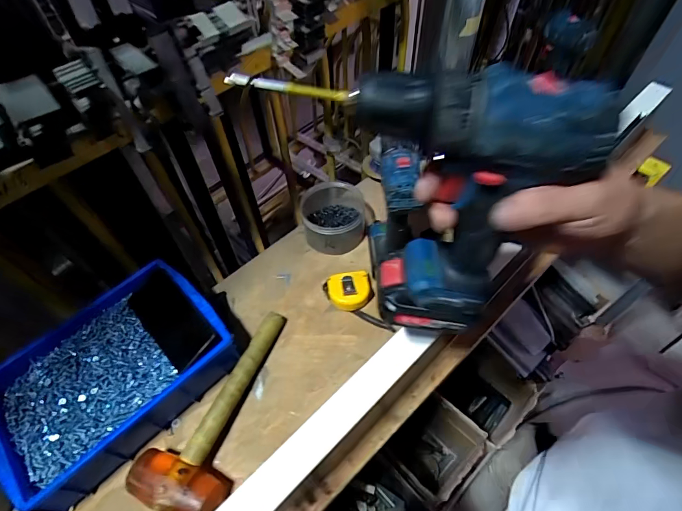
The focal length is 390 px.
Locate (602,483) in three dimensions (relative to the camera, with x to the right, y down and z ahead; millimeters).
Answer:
(202, 177, 308)

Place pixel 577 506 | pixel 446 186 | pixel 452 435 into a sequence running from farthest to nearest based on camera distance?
pixel 452 435
pixel 577 506
pixel 446 186

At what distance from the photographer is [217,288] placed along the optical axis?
2.191 feet

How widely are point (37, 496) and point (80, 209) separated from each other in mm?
424

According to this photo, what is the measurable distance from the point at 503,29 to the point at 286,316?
41.46 inches

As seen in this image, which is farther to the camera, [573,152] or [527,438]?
[527,438]

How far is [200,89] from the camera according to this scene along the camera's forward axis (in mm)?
601

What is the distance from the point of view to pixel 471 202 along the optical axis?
0.273m

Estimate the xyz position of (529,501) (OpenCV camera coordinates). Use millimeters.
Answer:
(183, 240, 384)

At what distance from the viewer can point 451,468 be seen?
1.141 m

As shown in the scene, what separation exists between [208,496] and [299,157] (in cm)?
173.2

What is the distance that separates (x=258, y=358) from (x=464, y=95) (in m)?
0.462

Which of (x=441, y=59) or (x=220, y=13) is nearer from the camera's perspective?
(x=220, y=13)

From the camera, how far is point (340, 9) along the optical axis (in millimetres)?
701

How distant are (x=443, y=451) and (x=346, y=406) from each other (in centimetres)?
89.9

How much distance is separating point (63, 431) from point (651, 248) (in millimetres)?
658

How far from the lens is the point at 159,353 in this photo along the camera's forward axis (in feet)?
1.758

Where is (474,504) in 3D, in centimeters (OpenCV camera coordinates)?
(40.8, 77.1, 121.1)

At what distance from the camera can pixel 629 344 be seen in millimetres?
1452

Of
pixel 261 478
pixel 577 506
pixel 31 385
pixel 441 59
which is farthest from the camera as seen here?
pixel 441 59

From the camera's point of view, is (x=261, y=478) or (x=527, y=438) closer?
(x=261, y=478)

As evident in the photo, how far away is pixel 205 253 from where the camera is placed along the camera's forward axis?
0.915m

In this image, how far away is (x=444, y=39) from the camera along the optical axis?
0.778m
